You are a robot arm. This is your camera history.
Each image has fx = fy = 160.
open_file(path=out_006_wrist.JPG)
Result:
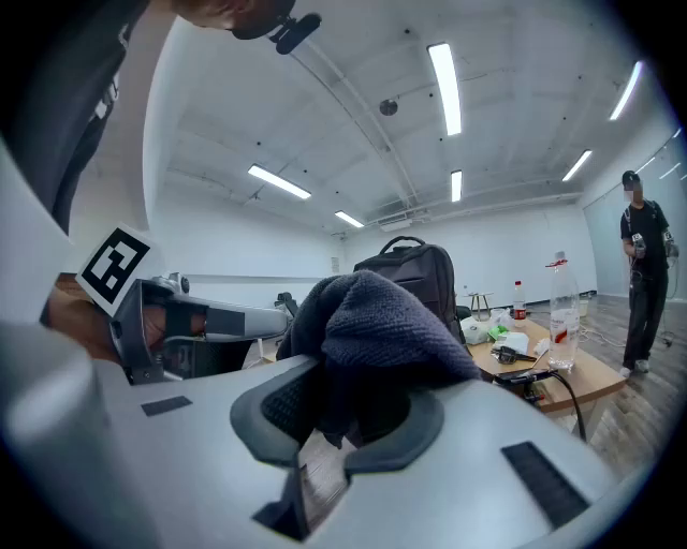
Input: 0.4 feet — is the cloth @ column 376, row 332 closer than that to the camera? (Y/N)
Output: Y
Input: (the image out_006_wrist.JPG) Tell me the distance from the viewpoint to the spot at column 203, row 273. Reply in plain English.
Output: Roughly 8.4 feet from the viewpoint.
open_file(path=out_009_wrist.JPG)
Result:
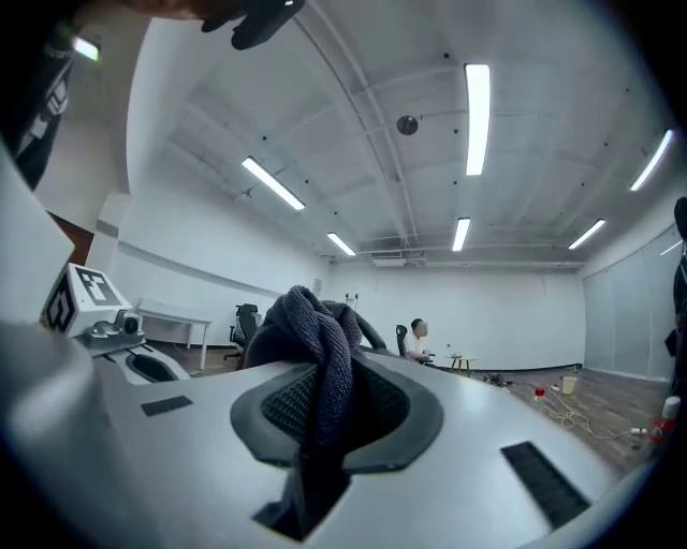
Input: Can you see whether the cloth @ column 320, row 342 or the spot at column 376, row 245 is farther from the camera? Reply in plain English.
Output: The spot at column 376, row 245, I'd say.
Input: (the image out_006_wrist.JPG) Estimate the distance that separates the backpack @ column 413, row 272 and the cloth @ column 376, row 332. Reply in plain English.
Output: I'd say 1.2 feet.
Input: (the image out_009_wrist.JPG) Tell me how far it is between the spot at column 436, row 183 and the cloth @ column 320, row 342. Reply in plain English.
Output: About 11.5 feet.
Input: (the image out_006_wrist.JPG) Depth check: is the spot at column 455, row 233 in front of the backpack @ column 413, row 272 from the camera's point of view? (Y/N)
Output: N
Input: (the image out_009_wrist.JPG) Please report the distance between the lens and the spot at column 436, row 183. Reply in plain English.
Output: The depth is 8.5 feet.
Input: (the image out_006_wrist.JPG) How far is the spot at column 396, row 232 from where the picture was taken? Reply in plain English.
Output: Close to 16.9 feet.
